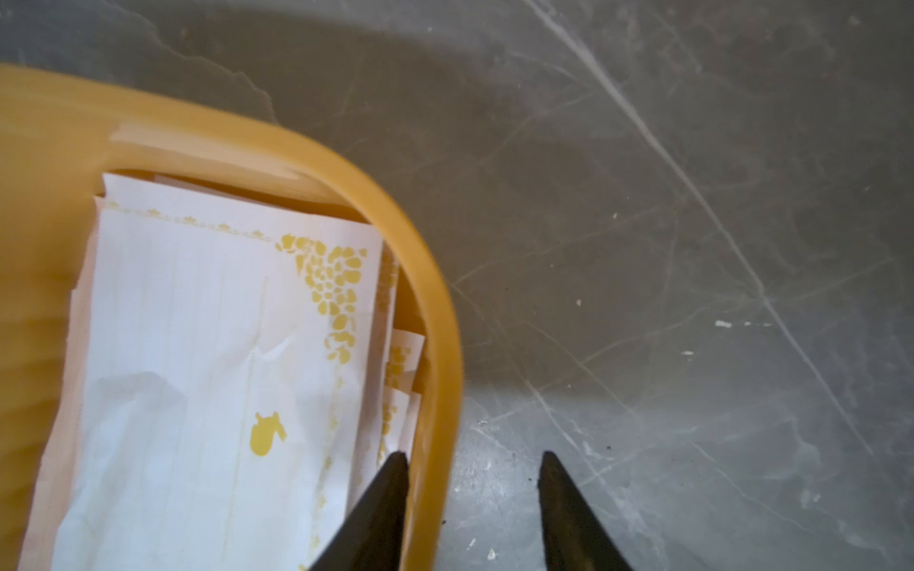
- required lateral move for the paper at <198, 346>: Left
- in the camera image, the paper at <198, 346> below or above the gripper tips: Above
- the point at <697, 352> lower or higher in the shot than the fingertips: Higher
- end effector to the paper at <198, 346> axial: 0.028m
